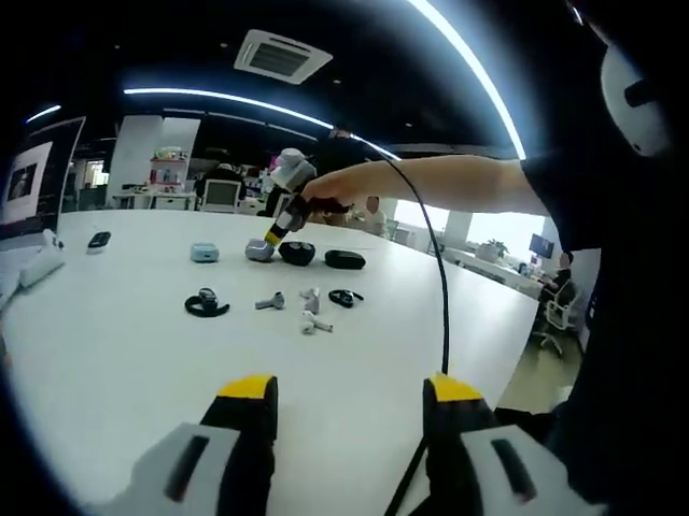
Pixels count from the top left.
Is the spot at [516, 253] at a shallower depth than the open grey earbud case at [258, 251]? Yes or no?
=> no
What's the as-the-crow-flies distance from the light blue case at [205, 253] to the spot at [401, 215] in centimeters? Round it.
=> The distance is about 576 cm.
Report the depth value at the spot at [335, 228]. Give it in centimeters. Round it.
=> Close to 121 cm.
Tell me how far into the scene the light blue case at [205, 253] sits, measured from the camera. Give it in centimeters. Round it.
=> About 31 cm.
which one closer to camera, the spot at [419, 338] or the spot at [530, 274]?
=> That's the spot at [419, 338].
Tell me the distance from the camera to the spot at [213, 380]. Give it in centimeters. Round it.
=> About 12 cm.
